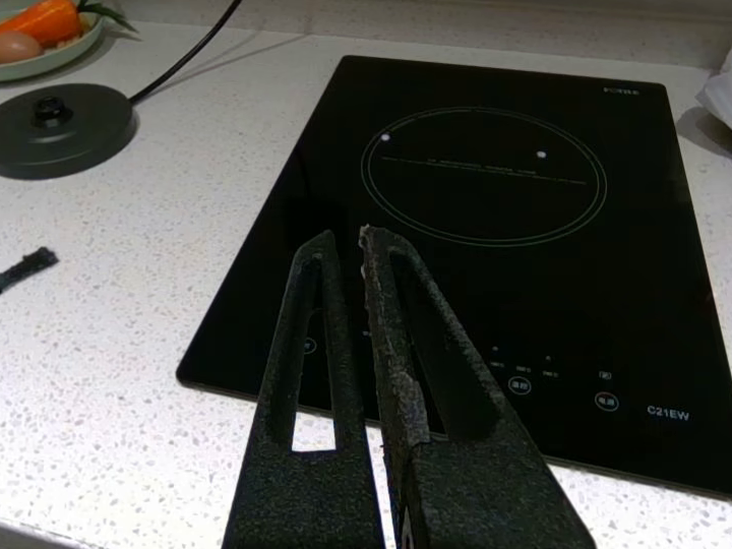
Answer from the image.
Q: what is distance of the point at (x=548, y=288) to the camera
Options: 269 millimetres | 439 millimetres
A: 439 millimetres
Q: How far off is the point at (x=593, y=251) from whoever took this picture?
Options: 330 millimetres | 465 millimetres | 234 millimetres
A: 465 millimetres
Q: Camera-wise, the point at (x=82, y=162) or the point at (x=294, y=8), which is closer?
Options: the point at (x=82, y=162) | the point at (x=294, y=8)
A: the point at (x=82, y=162)
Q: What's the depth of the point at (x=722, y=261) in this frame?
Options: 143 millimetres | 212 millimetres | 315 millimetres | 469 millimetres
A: 469 millimetres
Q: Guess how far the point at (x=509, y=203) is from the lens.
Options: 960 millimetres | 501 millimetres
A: 501 millimetres
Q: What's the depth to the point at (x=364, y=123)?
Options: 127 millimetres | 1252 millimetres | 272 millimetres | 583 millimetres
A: 583 millimetres
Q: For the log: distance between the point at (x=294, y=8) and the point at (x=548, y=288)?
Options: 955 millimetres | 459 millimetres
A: 459 millimetres
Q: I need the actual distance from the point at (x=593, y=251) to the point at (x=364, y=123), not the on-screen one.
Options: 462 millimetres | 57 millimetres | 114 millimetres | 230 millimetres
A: 230 millimetres
